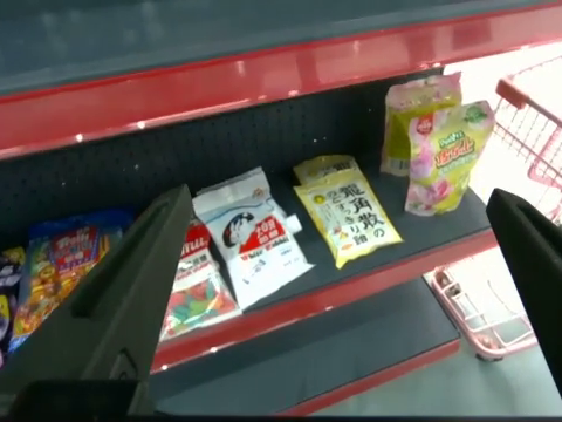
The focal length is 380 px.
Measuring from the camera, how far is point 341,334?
95.9 cm

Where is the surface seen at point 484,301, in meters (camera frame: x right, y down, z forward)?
(0.601, 0.269, 1.088)

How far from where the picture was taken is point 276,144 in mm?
763

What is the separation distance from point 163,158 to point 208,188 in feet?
0.31

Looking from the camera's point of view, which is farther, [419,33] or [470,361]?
[470,361]

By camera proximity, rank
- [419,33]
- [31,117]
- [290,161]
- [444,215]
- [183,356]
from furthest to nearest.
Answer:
[290,161]
[444,215]
[183,356]
[419,33]
[31,117]

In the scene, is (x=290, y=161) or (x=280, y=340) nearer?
(x=290, y=161)

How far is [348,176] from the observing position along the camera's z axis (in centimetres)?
75.7

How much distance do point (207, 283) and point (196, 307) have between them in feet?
0.13

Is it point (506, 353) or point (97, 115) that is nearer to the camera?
point (97, 115)

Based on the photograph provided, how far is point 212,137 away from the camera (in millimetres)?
704

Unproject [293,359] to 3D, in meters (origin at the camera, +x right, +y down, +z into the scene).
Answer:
(0.030, 0.361, 0.928)

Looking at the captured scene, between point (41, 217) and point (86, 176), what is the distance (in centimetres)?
11.5

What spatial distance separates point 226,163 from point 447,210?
17.16 inches

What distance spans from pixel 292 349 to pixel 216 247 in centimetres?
41.2

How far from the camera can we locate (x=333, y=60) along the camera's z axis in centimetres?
32.4

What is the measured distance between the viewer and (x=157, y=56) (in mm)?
302

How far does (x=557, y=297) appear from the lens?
0.280 feet

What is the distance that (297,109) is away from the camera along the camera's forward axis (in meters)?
0.72

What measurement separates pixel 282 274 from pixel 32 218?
0.45 meters

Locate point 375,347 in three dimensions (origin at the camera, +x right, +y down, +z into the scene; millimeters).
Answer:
(234, 340, 935)

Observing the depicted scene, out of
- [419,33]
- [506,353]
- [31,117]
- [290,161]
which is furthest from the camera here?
[506,353]

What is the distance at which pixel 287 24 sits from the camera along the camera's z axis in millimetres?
326
